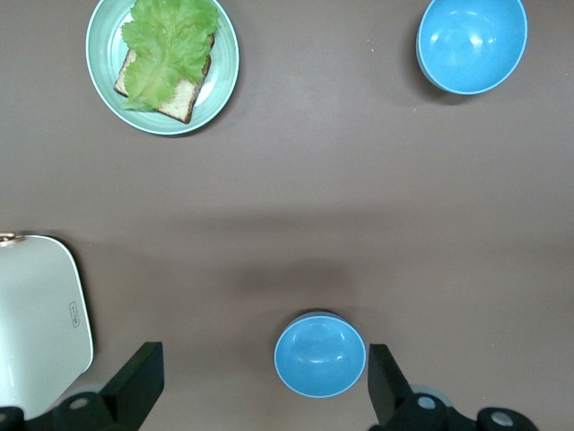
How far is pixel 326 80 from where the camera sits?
47.9 centimetres

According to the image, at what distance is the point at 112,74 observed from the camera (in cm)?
46.5

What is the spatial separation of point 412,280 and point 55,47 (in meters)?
0.612

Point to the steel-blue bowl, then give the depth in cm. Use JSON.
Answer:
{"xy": [320, 355], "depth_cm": 55.4}

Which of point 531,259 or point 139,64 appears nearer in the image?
point 139,64

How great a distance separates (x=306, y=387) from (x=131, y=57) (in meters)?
0.530

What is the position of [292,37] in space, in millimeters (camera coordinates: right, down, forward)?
(4, -246, 468)

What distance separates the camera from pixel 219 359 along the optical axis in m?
0.570

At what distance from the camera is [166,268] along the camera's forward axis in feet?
1.758

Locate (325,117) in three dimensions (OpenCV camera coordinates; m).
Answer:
(0.050, -0.144, 0.489)

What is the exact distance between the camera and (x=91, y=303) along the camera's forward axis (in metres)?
0.548

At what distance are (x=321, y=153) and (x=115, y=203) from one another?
1.028ft

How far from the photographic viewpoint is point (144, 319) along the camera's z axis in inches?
21.82

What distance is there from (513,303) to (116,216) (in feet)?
2.077

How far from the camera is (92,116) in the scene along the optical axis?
1.602 ft

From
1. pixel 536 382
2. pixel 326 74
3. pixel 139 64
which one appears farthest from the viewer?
pixel 536 382

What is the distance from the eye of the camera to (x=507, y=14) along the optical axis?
17.45 inches

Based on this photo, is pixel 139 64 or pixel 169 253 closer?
pixel 139 64
